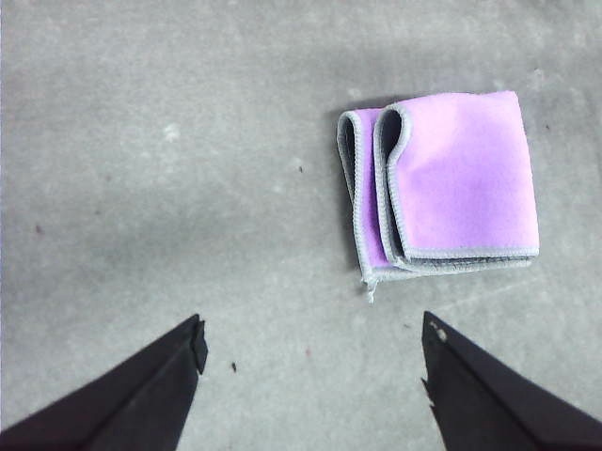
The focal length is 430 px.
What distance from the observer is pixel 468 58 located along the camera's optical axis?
0.343 meters

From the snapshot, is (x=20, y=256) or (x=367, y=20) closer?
(x=20, y=256)

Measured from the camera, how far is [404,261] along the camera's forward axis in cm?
26.3

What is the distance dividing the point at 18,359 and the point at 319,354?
6.19 inches

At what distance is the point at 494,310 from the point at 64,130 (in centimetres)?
29.9

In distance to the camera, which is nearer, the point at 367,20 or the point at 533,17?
the point at 367,20

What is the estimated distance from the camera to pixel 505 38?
0.361 m

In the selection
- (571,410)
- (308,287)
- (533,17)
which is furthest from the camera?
(533,17)

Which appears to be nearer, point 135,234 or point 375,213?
point 135,234

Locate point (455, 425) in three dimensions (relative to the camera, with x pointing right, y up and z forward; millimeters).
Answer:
(33, -47, 100)

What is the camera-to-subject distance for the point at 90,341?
8.73 inches

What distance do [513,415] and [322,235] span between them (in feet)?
0.663

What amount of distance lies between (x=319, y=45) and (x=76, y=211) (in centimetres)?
19.0

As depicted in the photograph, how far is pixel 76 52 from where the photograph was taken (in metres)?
0.246

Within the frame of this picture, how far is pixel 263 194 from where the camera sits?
0.267 meters

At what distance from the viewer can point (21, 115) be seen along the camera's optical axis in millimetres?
230

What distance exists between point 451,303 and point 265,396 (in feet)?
0.460

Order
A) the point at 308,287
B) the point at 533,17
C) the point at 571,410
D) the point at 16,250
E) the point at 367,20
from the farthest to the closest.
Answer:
the point at 533,17 → the point at 367,20 → the point at 308,287 → the point at 16,250 → the point at 571,410

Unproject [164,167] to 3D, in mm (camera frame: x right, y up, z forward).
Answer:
(-87, 33, 250)

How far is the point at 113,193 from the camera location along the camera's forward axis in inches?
9.40

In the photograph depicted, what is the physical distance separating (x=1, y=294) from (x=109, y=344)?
57 millimetres

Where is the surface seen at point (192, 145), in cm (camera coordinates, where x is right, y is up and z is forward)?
(-7.3, 4.8, 25.8)

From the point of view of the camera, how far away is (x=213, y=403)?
0.235 metres
